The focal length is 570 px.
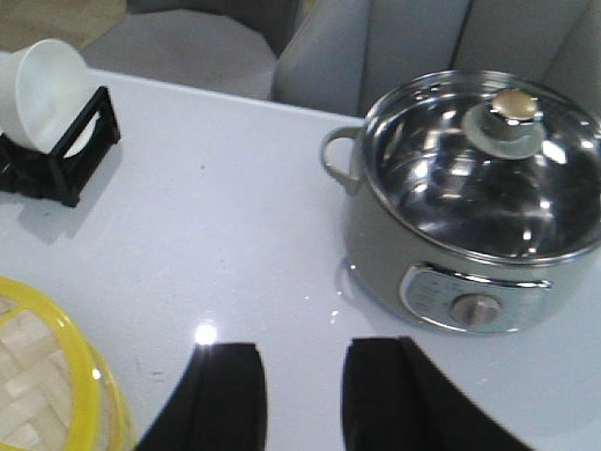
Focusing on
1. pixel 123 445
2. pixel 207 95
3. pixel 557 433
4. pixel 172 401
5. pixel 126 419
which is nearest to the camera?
pixel 172 401

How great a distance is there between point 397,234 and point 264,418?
38.4 cm

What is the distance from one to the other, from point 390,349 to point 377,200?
1.232 ft

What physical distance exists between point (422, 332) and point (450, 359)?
0.117 feet

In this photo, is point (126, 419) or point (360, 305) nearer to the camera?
point (126, 419)

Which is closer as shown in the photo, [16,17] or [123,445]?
[123,445]

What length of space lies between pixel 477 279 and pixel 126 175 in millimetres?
419

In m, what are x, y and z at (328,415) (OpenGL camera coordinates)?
(0.025, -0.168, -0.505)

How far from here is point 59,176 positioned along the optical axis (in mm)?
597

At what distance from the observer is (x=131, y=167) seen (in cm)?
67.8

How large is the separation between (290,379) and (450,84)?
0.323 meters

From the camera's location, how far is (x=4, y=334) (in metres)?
0.376

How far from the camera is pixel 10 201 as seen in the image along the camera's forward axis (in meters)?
0.636

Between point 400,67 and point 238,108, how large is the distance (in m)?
0.252

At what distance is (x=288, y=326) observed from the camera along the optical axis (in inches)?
21.96

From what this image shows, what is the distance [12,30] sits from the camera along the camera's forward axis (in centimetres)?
214.1

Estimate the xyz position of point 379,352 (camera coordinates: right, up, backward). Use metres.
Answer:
(0.015, -0.025, -0.112)

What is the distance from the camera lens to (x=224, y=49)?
4.287 ft

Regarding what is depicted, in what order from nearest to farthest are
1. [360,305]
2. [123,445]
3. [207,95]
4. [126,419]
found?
1. [123,445]
2. [126,419]
3. [360,305]
4. [207,95]

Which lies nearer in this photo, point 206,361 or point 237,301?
point 206,361

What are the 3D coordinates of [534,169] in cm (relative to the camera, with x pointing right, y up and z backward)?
(19.9, 4.8, -49.0)

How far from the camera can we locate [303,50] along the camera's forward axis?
2.571ft

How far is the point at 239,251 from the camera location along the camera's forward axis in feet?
2.005
